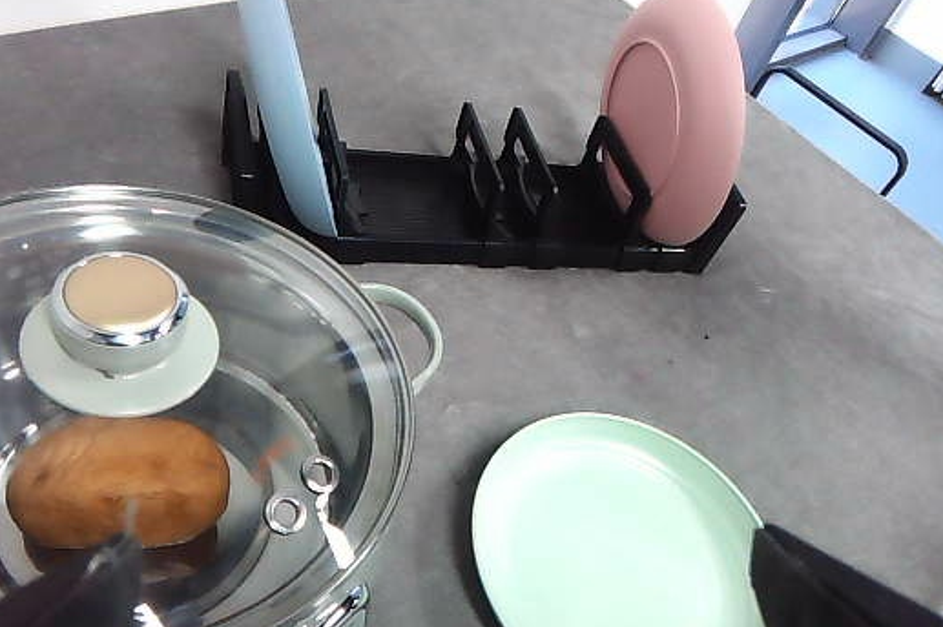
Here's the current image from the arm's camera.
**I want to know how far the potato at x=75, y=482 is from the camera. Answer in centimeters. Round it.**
~36 centimeters

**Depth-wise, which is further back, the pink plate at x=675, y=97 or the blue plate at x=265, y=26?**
the pink plate

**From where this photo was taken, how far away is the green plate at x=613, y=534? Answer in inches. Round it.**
~21 inches

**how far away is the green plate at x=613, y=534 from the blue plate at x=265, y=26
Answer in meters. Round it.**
~0.37 meters

